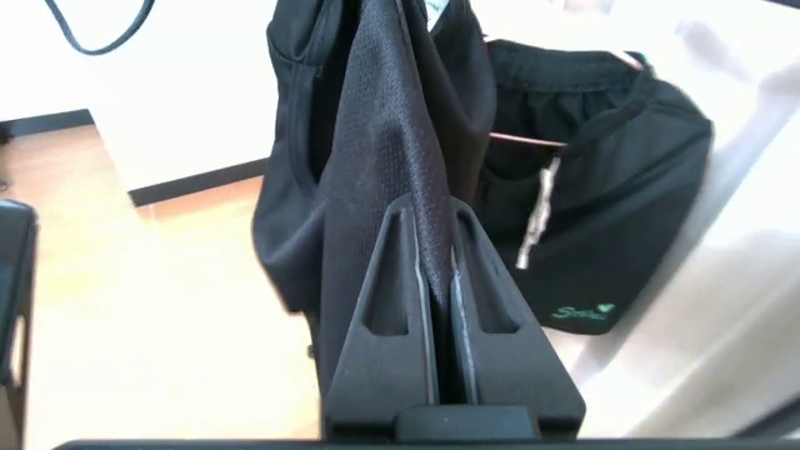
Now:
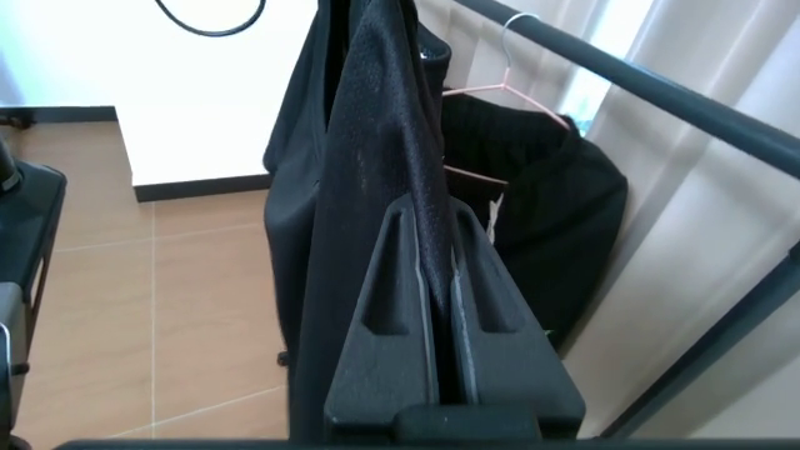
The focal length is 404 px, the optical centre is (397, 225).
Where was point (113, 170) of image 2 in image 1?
[102, 176]
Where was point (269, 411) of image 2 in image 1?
[305, 410]
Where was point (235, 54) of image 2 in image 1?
[208, 32]
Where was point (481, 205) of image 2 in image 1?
[531, 174]
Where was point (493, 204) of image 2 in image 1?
[545, 171]
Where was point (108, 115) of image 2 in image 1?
[83, 119]
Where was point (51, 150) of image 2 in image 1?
[33, 164]
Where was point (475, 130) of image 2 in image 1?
[517, 84]
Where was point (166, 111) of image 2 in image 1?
[145, 106]
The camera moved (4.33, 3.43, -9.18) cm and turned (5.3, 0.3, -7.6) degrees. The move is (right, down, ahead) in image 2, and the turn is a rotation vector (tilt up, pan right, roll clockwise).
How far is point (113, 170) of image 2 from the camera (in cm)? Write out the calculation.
Same point in image 1: (102, 176)
Lens distortion: small
Without the rotation = (102, 176) rotated by (-5.3, -0.3, 7.6) degrees = (109, 175)
Shift in y = 175 - 170 = 5 px, too small to triangulate
Depth by eye ≈ 194.4 cm
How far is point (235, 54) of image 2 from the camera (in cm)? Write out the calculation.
Same point in image 1: (208, 32)
Lens distortion: small
Without the rotation = (208, 32) rotated by (-5.3, -0.3, 7.6) degrees = (237, 53)
Shift in x = 237 - 235 = 2 px, too small to triangulate
Depth by eye ≈ 167.2 cm
